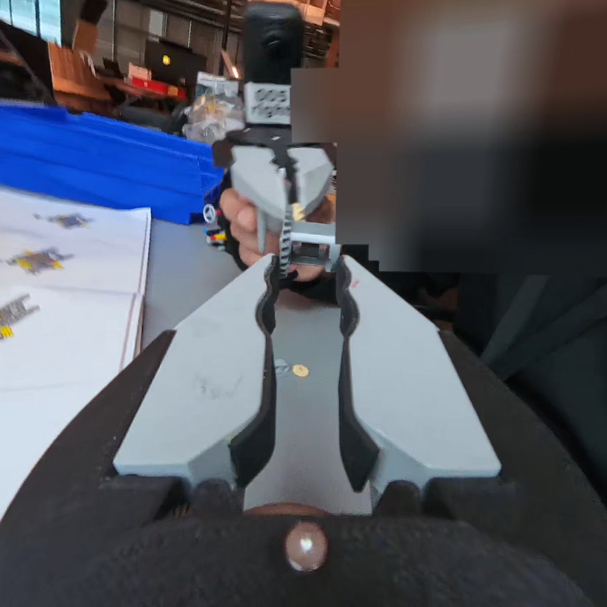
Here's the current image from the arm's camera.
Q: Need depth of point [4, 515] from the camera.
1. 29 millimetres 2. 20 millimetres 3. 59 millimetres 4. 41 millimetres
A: 3
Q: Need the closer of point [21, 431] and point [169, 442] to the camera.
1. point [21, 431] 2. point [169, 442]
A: 2
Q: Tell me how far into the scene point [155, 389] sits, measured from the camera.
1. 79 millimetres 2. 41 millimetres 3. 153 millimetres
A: 1
